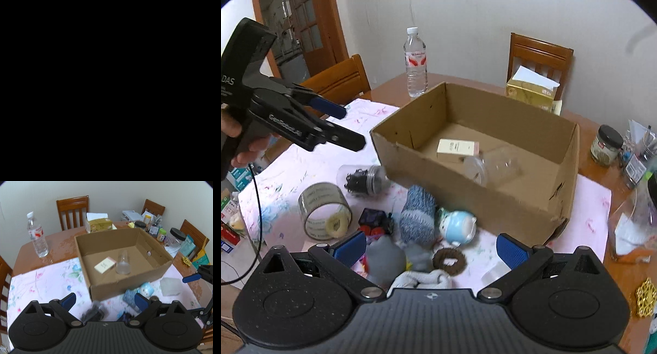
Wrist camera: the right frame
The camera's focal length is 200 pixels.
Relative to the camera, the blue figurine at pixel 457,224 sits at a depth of 25.2 centimetres.
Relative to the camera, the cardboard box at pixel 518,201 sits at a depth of 19.6 centimetres.
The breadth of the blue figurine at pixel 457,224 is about 5.1 centimetres.
